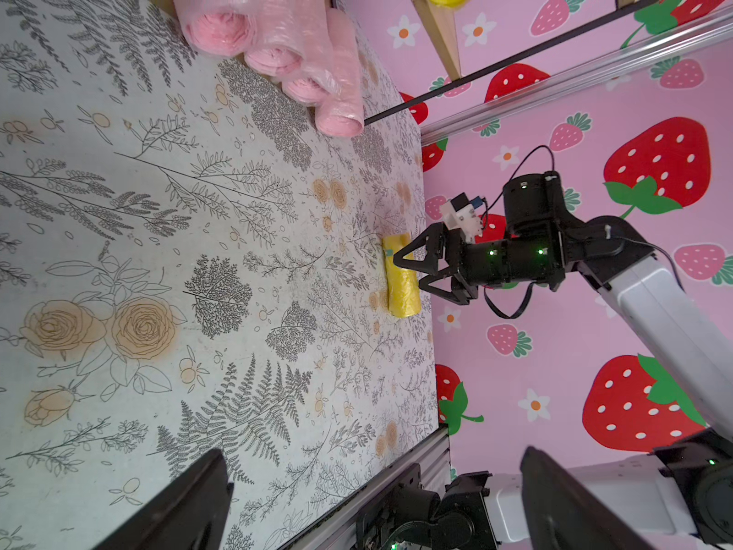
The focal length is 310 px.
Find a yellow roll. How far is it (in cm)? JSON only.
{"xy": [405, 300], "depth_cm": 51.9}
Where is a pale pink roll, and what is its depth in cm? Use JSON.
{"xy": [301, 88], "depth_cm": 34.2}
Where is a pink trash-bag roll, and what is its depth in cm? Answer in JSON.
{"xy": [218, 24], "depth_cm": 24.8}
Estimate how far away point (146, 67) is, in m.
0.22
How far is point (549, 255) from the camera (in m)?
0.37
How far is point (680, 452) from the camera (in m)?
0.32
